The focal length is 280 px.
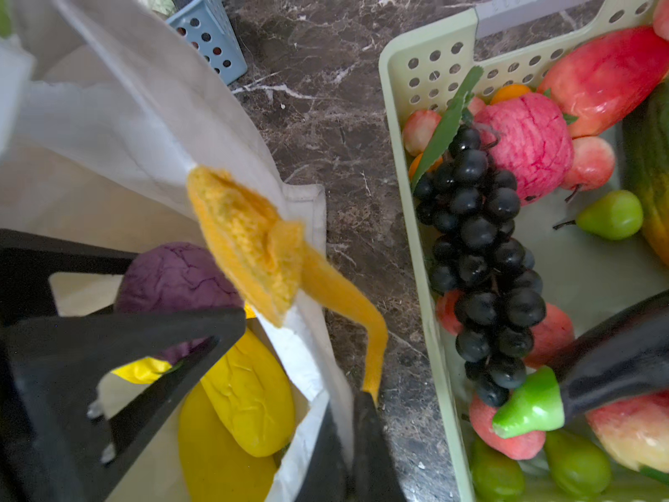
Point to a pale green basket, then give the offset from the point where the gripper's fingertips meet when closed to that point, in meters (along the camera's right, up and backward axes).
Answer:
[432,57], offset (0.065, 0.178, -0.099)

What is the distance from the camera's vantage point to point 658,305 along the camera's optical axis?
138 mm

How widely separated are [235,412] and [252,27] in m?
0.388

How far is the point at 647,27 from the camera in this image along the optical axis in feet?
0.546

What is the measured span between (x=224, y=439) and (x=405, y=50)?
0.949 feet

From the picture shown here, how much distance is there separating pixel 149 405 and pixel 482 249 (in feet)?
0.561

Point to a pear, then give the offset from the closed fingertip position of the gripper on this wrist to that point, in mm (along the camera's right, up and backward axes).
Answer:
[612, 214], offset (176, 72, -77)

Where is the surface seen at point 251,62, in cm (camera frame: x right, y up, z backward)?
(-9.6, 20.6, -33.4)

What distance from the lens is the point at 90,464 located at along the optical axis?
93mm

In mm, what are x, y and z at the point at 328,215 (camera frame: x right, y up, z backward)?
(-5, 31, -268)

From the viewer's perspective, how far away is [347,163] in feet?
0.893

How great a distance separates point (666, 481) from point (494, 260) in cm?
13.7

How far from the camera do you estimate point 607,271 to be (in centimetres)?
19.0

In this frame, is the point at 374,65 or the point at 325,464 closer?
the point at 325,464

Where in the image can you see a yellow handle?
[374, 347]

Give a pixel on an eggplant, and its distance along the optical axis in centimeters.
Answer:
(666,331), 12.8 centimeters

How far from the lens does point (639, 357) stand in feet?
0.422

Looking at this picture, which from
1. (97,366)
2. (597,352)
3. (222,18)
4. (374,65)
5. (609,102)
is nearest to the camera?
(97,366)

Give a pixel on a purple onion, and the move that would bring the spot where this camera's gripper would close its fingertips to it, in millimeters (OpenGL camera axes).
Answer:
(172,278), offset (-78, 38, -38)

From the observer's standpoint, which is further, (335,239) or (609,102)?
(335,239)

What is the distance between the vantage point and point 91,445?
0.092m

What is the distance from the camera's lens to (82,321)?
0.093 m
